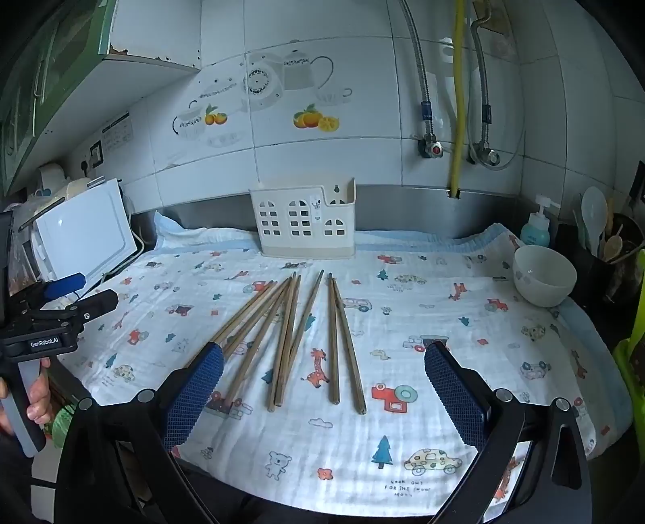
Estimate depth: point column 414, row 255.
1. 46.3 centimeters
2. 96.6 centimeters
1
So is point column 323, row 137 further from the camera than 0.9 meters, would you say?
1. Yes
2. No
2
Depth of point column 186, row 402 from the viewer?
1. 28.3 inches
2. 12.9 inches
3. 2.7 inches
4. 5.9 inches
3
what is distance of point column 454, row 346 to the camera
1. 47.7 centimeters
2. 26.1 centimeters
2
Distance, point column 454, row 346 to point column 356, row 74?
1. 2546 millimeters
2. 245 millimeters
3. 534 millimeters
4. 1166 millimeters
3
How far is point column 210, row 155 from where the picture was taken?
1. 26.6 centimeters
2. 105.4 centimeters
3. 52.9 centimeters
3
